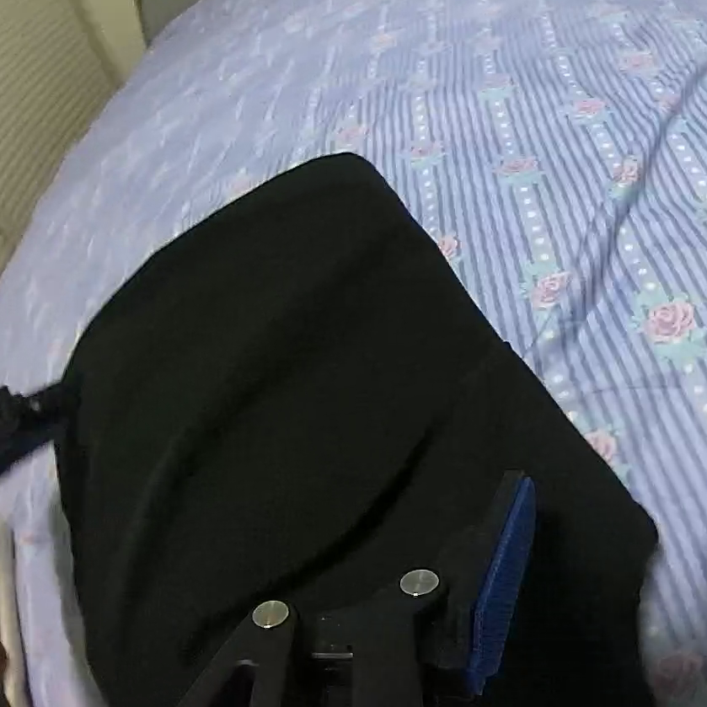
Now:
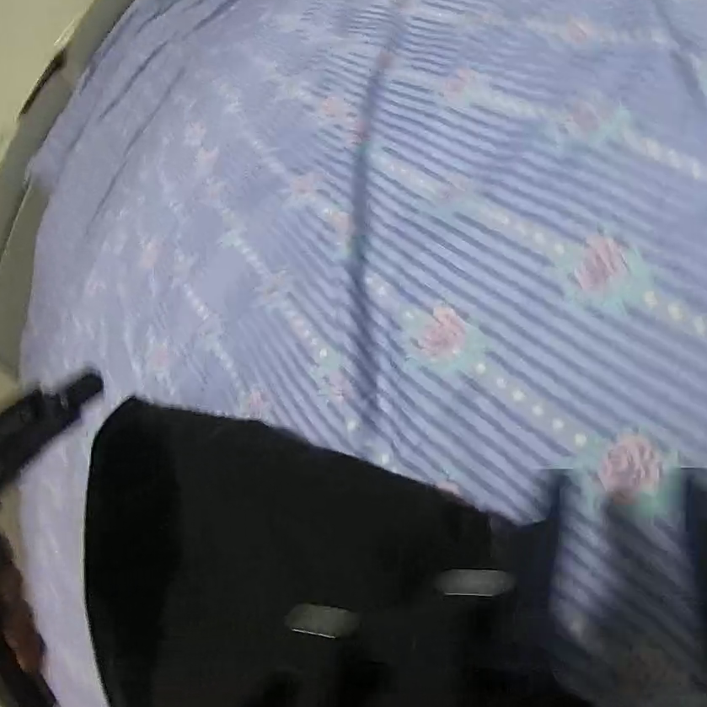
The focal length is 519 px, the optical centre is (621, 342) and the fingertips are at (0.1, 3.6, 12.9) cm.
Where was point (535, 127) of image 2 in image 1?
out of view
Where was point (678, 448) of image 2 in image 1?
out of view
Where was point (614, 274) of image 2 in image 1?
out of view
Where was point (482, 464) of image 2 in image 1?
[647, 439]
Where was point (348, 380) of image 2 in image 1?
[567, 298]
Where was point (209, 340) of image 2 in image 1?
[418, 160]
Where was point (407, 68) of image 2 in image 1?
out of view
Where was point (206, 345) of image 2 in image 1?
[413, 163]
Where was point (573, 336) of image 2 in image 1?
out of view
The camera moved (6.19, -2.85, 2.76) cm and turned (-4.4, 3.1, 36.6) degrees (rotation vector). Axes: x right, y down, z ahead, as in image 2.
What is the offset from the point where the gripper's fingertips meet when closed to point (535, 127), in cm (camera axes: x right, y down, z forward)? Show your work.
In image 1: out of view, so can't triangulate
Depth by eye ≈ 20.3 cm
Right of the camera ≈ -3.6 cm
Down from the camera ≈ -9.0 cm
Offset = (right, down, depth) − fingertips = (-3.6, -9.0, 20.3) − (0.1, 3.6, 12.9) = (-3.7, -12.6, 7.4) cm
Between the fingers? no
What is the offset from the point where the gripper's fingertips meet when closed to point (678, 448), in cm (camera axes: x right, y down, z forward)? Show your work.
In image 1: out of view, so can't triangulate
Depth by eye ≈ 15.0 cm
Right of the camera = (x − centre x) × depth / focal length = (678 − 621) × 15.0 / 519 = 1.6 cm
Down from the camera = (y − centre y) × depth / focal length = (448 − 342) × 15.0 / 519 = 3.1 cm
Offset = (right, down, depth) − fingertips = (1.6, 3.1, 15.0) − (0.1, 3.6, 12.9) = (1.5, -0.5, 2.1) cm
Between the fingers? no
